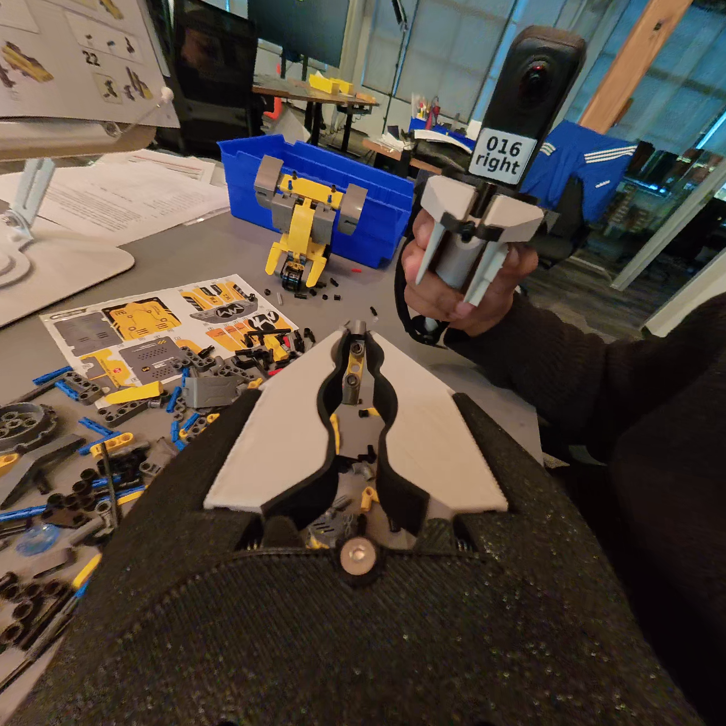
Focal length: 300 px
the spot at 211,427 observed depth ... 0.082 metres.
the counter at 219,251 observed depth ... 0.428 metres.
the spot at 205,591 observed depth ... 0.047 metres.
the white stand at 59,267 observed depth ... 0.318 metres.
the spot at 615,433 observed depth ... 0.313 metres.
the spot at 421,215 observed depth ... 0.203 metres.
